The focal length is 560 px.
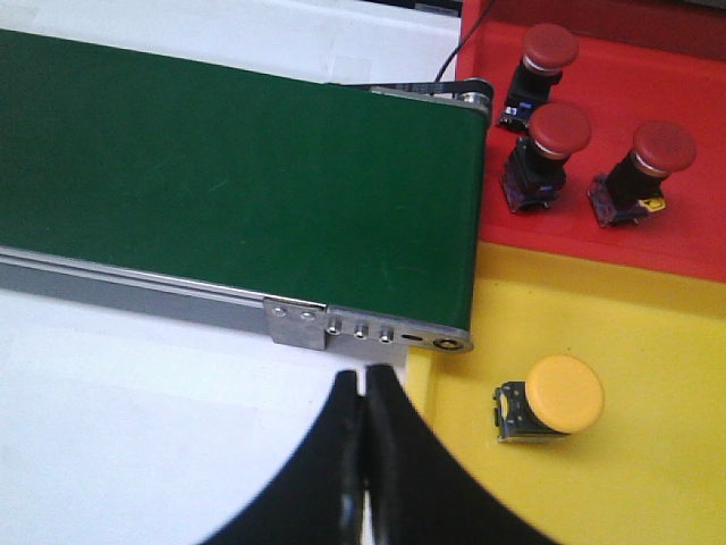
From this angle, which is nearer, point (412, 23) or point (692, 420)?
point (692, 420)

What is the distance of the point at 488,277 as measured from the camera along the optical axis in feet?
1.244

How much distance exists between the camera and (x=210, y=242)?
0.305 m

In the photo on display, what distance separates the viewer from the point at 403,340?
0.304m

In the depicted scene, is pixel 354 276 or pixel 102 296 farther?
pixel 102 296

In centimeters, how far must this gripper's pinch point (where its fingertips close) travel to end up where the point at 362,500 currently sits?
3.7

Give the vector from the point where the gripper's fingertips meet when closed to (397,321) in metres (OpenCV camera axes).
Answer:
(0.017, 0.001, 0.175)

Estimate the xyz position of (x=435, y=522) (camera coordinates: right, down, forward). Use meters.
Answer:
(0.009, 0.030, 0.064)

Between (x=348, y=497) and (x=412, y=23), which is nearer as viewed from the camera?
(x=348, y=497)

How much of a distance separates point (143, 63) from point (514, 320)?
289 millimetres

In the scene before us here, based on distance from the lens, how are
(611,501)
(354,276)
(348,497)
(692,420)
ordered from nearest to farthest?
(348,497)
(354,276)
(611,501)
(692,420)

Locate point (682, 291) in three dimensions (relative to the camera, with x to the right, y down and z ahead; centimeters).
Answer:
(20.8, 2.0, 36.3)

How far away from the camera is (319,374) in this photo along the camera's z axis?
349 mm

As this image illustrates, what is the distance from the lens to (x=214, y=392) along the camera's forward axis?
34.0 centimetres

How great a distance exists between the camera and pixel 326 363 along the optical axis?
35.2cm

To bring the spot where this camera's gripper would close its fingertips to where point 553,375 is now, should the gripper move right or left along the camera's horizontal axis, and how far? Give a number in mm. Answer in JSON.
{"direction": "right", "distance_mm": 92}

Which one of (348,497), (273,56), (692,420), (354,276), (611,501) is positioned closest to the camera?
(348,497)

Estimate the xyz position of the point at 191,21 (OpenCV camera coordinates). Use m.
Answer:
(-0.141, -0.200, 0.472)

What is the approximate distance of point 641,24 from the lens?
0.467m

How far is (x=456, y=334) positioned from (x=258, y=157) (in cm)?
15.4

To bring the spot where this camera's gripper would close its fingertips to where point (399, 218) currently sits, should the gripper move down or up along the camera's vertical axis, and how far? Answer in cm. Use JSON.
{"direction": "up", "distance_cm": 5.5}

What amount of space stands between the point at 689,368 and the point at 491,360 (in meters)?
0.127

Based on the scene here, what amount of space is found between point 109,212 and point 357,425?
10.38 inches

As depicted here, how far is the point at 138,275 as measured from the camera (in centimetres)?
29.6

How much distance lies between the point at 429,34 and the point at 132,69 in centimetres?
25.1

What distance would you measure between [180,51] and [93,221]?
21.1 cm

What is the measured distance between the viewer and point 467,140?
346 mm
